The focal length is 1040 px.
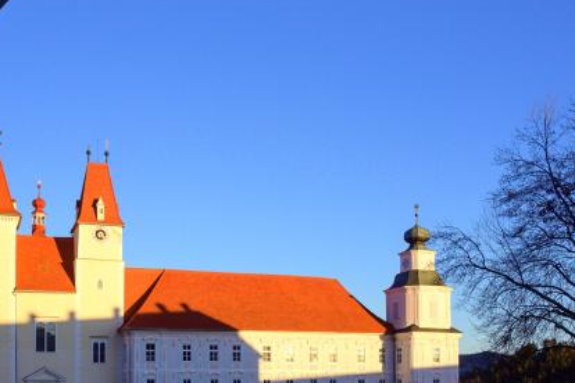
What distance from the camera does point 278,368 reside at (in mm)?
71891

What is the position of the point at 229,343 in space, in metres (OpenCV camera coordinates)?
(-3.91, 10.31, 70.79)

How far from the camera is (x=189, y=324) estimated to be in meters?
69.9

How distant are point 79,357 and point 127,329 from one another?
3.48 m

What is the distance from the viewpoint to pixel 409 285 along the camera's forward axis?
77.1 m

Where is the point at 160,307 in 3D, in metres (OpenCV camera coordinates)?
(-8.55, 7.80, 70.18)

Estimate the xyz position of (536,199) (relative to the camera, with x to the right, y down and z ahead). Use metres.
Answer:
(7.42, 0.23, 31.08)

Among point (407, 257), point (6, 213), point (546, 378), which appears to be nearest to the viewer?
point (546, 378)

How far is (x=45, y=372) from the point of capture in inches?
2591

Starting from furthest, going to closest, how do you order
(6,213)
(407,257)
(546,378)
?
(407,257)
(6,213)
(546,378)

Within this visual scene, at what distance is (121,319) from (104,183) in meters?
9.30

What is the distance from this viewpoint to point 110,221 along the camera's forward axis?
6967 cm

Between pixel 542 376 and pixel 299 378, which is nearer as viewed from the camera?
pixel 542 376

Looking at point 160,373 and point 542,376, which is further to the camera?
point 160,373

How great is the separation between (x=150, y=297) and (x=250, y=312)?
713 centimetres

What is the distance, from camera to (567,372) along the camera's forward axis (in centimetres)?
3011

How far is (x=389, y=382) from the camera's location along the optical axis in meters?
75.4

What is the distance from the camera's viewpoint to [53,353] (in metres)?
66.7

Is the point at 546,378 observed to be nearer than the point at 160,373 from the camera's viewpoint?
Yes

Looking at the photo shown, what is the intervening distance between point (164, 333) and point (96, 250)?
23.4 feet

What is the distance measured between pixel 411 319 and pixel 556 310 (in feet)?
155

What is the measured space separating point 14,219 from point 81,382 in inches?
443

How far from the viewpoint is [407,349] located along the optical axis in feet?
247
